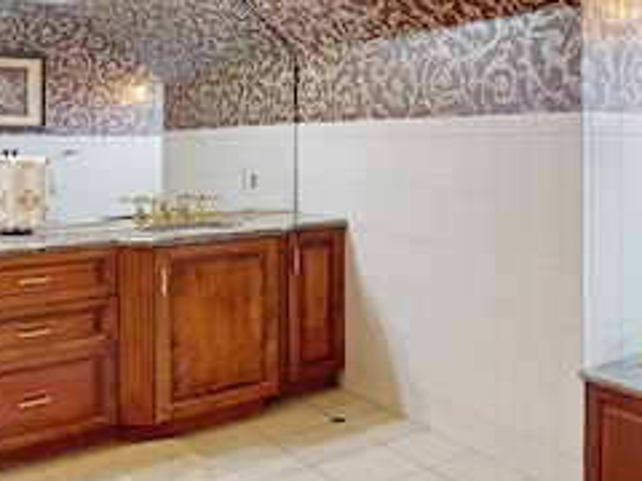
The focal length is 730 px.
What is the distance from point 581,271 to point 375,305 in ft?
4.12

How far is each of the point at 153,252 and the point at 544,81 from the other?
172 cm

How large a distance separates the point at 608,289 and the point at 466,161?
0.76 meters

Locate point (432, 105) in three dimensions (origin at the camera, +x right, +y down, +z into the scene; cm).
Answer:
(49, -59, 309)

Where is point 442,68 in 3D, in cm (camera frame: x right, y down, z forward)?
(52, -74, 301)

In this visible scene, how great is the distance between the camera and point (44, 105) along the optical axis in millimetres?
3344

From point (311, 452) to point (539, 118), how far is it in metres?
1.61

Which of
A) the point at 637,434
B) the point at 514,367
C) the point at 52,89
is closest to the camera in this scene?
the point at 637,434

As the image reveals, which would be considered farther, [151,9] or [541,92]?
[151,9]

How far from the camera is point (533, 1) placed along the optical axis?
2519mm

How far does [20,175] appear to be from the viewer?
3.27 m

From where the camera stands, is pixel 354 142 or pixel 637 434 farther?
pixel 354 142

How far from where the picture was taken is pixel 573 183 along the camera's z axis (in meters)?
2.47

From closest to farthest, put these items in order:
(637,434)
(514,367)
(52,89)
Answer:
(637,434) → (514,367) → (52,89)

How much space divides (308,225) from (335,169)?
337 millimetres

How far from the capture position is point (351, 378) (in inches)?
149

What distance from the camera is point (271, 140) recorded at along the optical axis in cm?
411

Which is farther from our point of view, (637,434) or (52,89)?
(52,89)

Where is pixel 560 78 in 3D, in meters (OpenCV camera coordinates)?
(0.86, -0.58, 2.47)

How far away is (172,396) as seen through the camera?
330 centimetres

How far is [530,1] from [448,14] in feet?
1.48

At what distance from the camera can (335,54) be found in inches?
143

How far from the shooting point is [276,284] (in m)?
3.53
